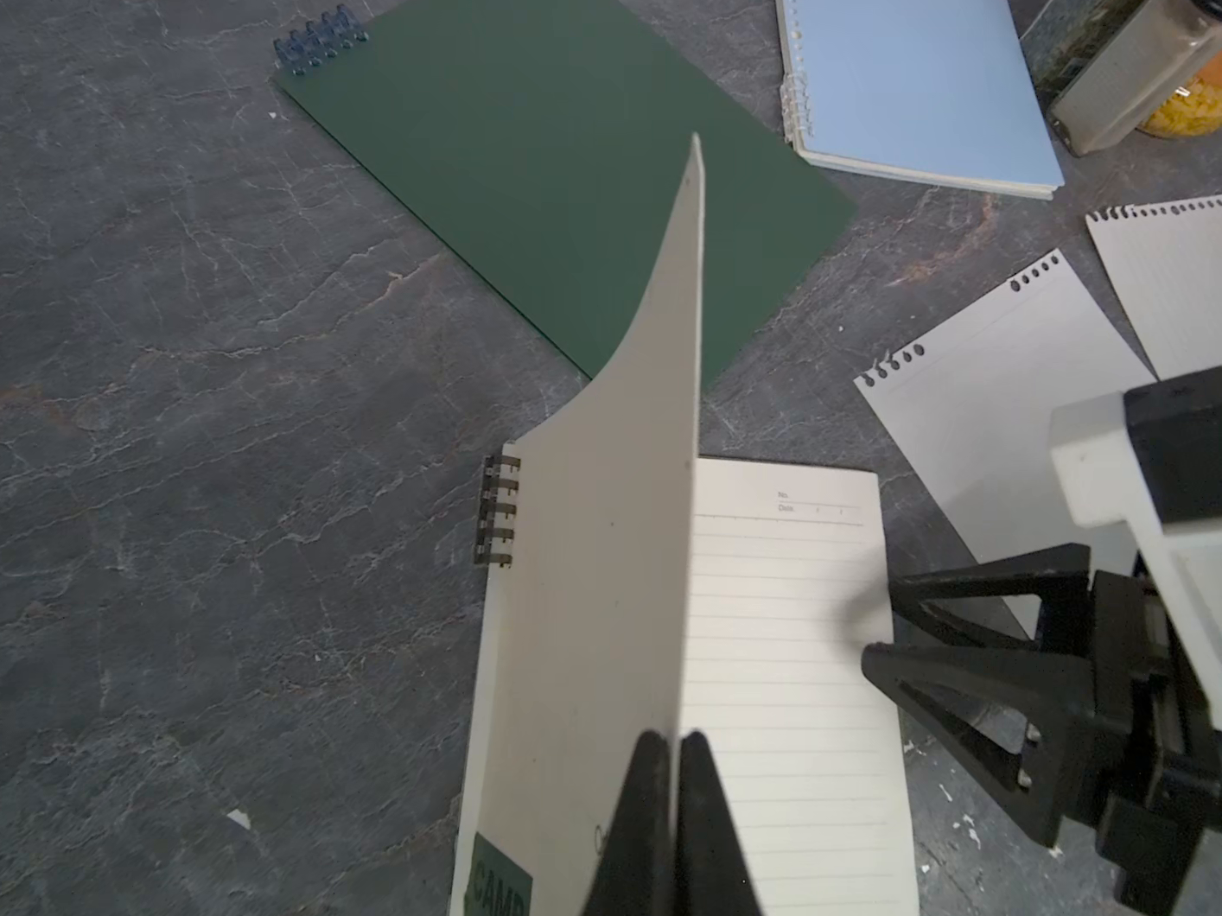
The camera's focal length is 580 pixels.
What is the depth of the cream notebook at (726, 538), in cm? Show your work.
Physical size: about 18.6 cm
Opposite edges: (480, 538), (883, 538)
Size in the image = 883 - 480 = 403 px
Depth = focal length * physical size / size in the image = 580 * 18.6 / 403 = 26.8 cm
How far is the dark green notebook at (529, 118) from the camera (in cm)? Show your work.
Physical size: about 26.3 cm
Opposite edges: (402, 4), (760, 324)
Size in the image = sqrt((760 - 402)^2 + (324 - 4)^2) = 480 px
Depth = focal length * physical size / size in the image = 580 * 26.3 / 480 = 31.8 cm
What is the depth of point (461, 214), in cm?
29.3
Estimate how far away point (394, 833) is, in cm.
21.0
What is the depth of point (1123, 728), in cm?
17.4
